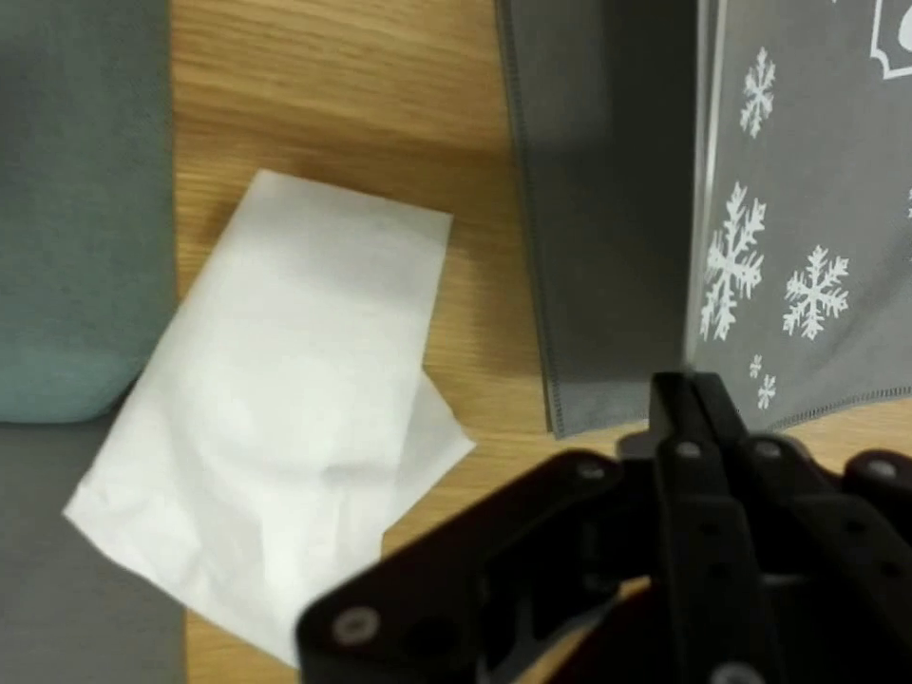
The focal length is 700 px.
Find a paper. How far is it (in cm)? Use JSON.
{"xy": [288, 435], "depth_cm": 24.6}
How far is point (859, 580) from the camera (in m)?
0.087
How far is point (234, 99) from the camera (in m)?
0.202
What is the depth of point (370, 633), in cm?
8.4
